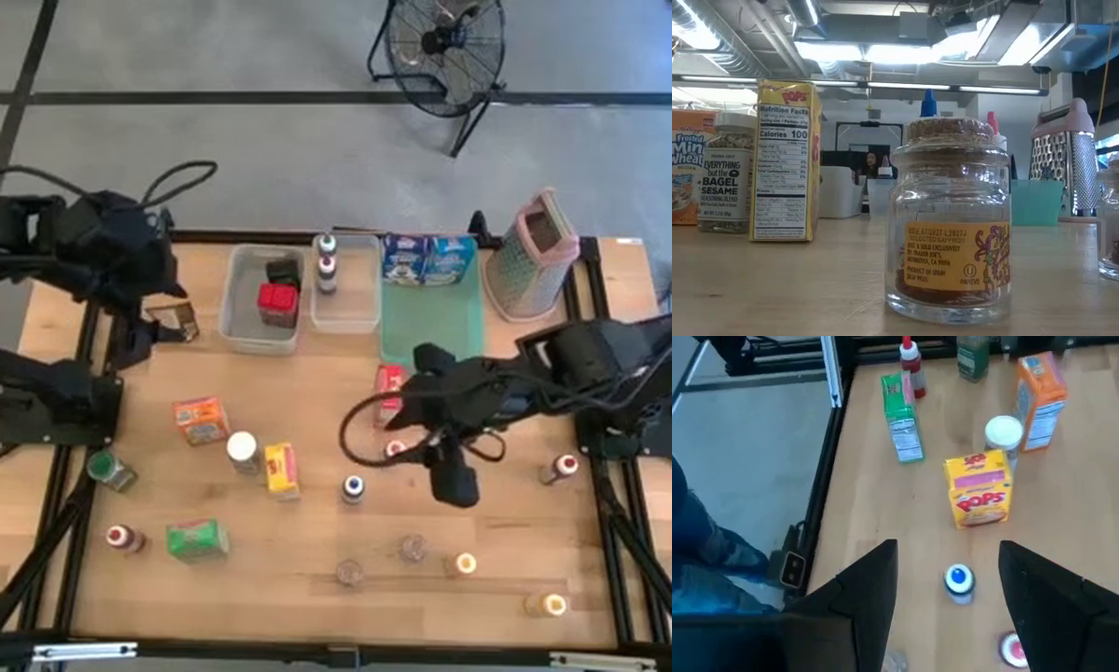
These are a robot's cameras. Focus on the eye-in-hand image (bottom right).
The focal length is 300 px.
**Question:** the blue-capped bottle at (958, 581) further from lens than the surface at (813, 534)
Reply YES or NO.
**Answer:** NO.

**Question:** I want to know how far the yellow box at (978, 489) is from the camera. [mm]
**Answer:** 332

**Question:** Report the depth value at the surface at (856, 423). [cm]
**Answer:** 56.3

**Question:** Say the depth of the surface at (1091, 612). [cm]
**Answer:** 5.6

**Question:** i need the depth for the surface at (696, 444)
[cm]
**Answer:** 191.5

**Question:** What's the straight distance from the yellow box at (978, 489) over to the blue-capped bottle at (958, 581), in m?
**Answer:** 0.103

